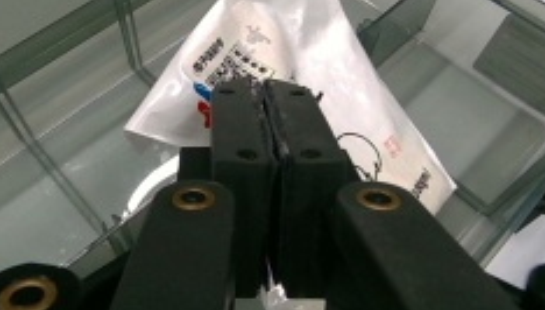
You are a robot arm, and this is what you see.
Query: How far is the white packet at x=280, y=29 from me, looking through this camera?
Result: 11.2 centimetres
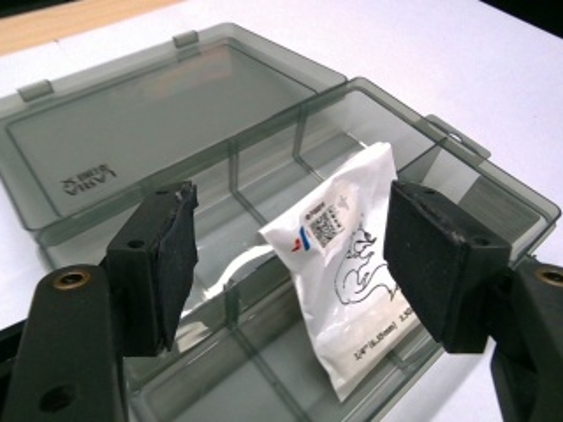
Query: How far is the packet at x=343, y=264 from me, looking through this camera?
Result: 16.2 centimetres
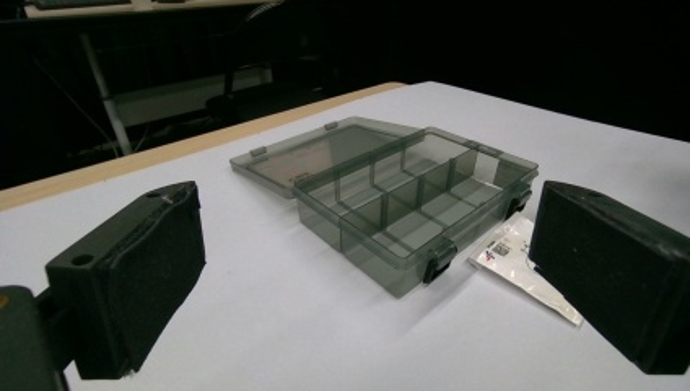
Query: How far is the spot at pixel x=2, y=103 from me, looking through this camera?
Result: 130.8 centimetres
